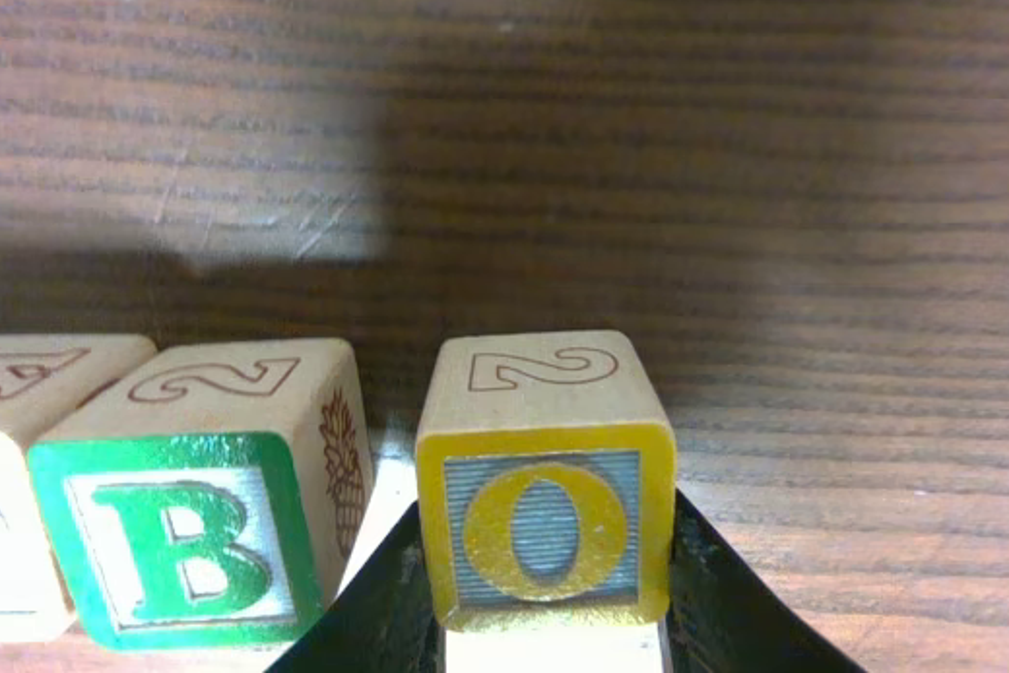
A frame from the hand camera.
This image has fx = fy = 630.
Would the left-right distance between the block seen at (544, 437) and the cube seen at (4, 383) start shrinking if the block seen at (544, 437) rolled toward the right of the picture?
no
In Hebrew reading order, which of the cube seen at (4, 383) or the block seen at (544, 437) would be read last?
the cube
